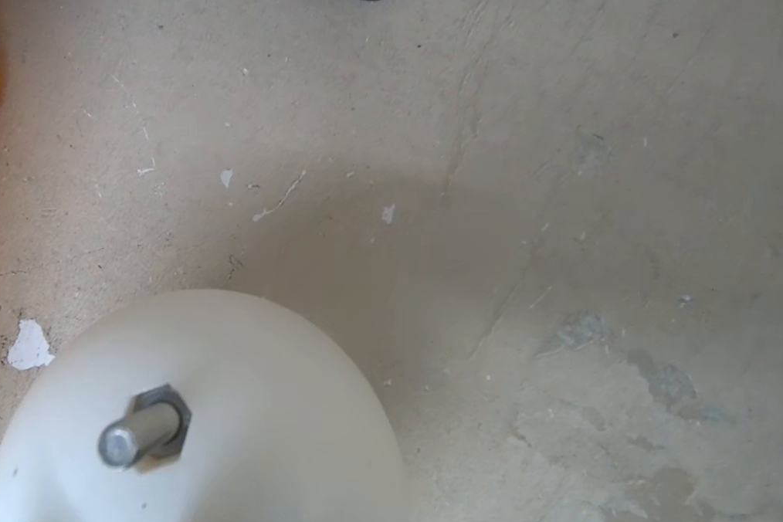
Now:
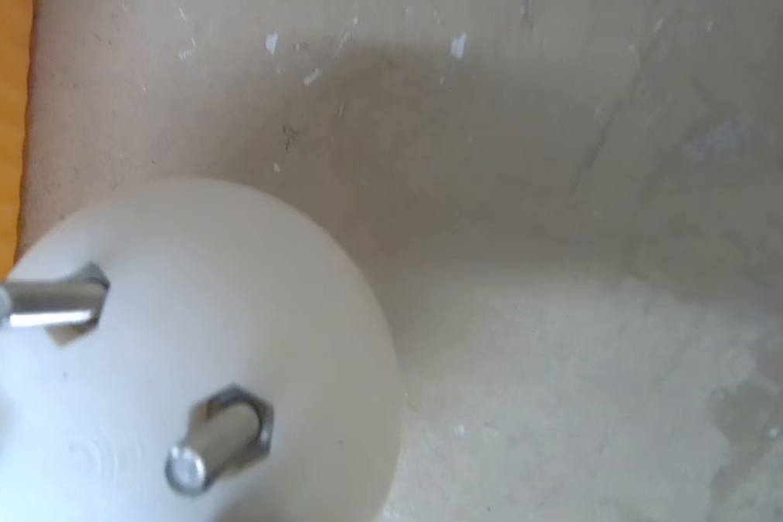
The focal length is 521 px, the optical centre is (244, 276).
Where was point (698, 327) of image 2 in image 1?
[561, 486]
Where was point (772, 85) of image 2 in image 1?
[625, 292]
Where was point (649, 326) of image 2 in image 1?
[524, 481]
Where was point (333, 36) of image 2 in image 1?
[282, 182]
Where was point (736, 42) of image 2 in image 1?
[601, 252]
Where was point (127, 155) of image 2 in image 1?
[74, 256]
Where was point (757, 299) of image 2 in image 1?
[607, 468]
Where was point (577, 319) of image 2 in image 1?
[468, 468]
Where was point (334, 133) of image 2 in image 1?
[275, 270]
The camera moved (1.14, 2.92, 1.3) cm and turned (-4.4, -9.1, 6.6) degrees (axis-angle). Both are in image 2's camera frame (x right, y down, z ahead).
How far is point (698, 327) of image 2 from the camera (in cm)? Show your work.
Match in image 1: (561, 486)
Lens distortion: small, but non-square pixels can throw off triangulation
Depth ≈ 17.2 cm
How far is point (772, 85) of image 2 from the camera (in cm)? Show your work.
Match in image 1: (625, 292)
Lens distortion: small, but non-square pixels can throw off triangulation
Depth ≈ 16.9 cm
